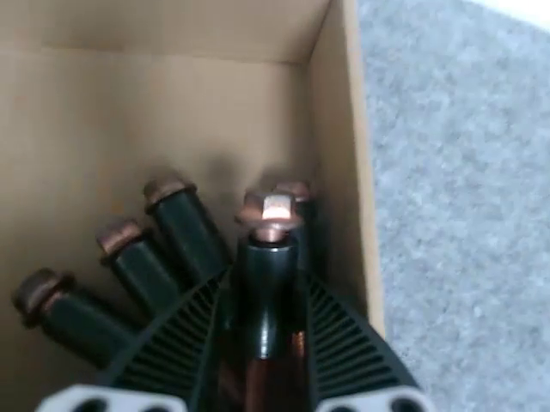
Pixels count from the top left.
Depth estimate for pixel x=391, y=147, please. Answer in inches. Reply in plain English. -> Looking through the camera, pixel x=391, y=147 is about 7.2 inches away.
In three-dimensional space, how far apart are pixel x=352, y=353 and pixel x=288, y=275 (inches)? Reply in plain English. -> distance from pixel x=352, y=353 to pixel x=288, y=275 is roughly 1.2 inches
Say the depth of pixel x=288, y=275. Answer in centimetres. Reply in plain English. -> Looking through the camera, pixel x=288, y=275 is about 11.3 centimetres away.
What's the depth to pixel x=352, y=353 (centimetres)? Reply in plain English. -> Measured from the camera, pixel x=352, y=353 is 9.0 centimetres away.
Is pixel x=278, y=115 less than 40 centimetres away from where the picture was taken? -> yep
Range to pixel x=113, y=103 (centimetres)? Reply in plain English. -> Measured from the camera, pixel x=113, y=103 is 17.0 centimetres away.
